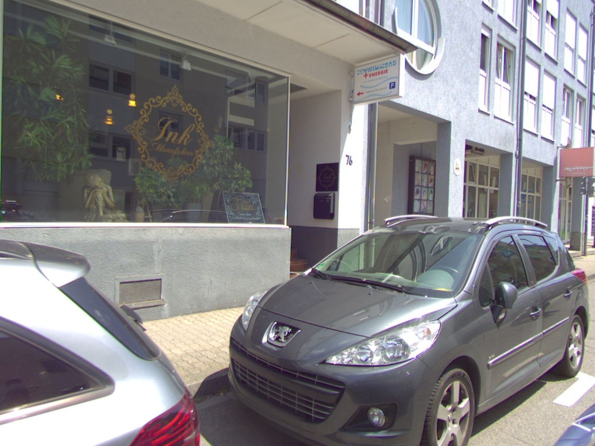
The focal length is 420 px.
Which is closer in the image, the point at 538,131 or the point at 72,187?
the point at 72,187

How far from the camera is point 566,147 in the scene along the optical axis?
16382 mm

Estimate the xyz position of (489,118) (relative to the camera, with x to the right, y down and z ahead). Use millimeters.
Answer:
(5196, -2755, 12056)

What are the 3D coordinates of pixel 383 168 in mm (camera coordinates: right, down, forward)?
(2403, -1500, 12211)

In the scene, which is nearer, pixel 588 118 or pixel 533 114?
pixel 533 114

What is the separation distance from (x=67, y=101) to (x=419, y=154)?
1034 cm

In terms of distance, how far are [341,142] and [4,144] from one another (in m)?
5.17

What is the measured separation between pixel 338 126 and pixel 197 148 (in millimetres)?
3052

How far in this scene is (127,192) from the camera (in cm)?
594

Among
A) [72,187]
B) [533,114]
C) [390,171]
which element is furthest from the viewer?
[533,114]

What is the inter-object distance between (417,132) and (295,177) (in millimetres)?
4743

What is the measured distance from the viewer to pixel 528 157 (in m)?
15.0

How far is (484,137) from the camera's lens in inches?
465

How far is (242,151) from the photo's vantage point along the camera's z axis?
292 inches

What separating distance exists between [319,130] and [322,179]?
0.87m

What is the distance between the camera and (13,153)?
4.18m

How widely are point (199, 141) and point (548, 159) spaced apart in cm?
1425

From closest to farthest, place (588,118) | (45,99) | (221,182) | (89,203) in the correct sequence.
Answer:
(45,99), (89,203), (221,182), (588,118)

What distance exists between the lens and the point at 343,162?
7551 millimetres

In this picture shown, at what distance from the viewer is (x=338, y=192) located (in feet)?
24.8

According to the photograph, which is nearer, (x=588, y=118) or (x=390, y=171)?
(x=390, y=171)

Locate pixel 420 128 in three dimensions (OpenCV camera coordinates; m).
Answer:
(3.18, -2.40, 11.35)

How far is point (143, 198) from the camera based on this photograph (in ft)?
17.6
